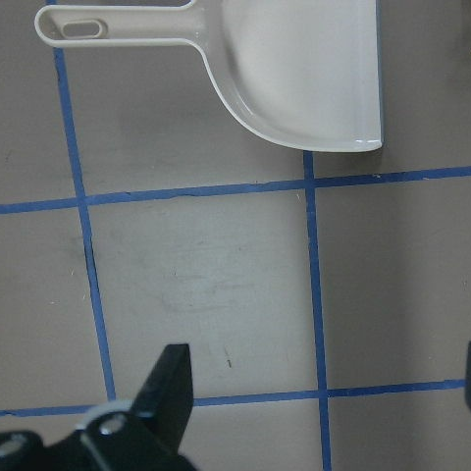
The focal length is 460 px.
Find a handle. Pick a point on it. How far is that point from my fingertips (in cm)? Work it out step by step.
Where the fingertips would meet: pixel (328, 345), depth ≈ 15.9 cm
Handle: pixel (64, 25), depth ≈ 36.2 cm
Ahead = object depth - fingertip depth = 36.2 - 15.9 = 20.3 cm
Right of the fingertips ≈ -19.5 cm
Down from the fingertips ≈ -20.5 cm
Total distance = √(ahead² + right² + down²) = √(20.3² + (-19.5)² + (-20.5)²) = 34.8 cm
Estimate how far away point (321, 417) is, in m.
0.52
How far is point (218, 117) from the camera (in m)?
0.46
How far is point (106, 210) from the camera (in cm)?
47.9
